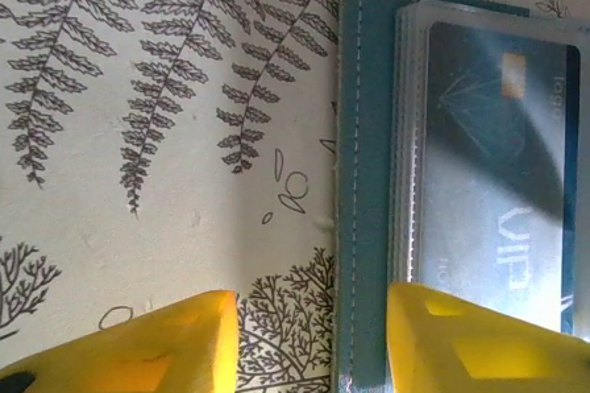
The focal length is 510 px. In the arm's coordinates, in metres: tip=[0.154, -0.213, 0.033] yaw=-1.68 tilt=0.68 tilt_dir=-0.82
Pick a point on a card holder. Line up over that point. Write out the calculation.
Card holder: pixel (358, 203)
Spot straight below the gripper: (269, 286)
Offset right in the picture ~ 0.020 m
Offset up in the picture ~ 0.016 m
Picture right, in the arm's axes = (cos(yaw), sin(yaw)) = (cos(-1.68), sin(-1.68)) = (-0.109, -0.994)
Picture up, in the arm's axes = (-sin(yaw), cos(yaw)) = (0.994, -0.109)
Move = offset right * picture right + offset up * picture up = 0.020 * (-0.109, -0.994) + 0.016 * (0.994, -0.109) = (0.014, -0.022) m
New position = tip + move = (0.154, -0.213) + (0.014, -0.022) = (0.168, -0.235) m
Distance to move = sqrt(0.014**2 + (-0.022)**2) = 0.026 m
Lined up before moving (within 0.02 m)? 0.026 >= 0.02, so no
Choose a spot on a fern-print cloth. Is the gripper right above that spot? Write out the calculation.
Fern-print cloth: pixel (77, 70)
Spot straight below the gripper: (269, 286)
Offset right in the picture ~ -0.038 m
Offset up in the picture ~ 0.045 m
Picture right, in the arm's axes = (cos(yaw), sin(yaw)) = (cos(-1.68), sin(-1.68)) = (-0.109, -0.994)
Picture up, in the arm's axes = (-sin(yaw), cos(yaw)) = (0.994, -0.109)
Move = offset right * picture right + offset up * picture up = -0.038 * (-0.109, -0.994) + 0.045 * (0.994, -0.109) = (0.049, 0.033) m
New position = tip + move = (0.154, -0.213) + (0.049, 0.033) = (0.203, -0.180) m
Distance to move = sqrt(0.049**2 + 0.033**2) = 0.059 m
Lined up (within 0.02 m)? 0.059 >= 0.02, so no
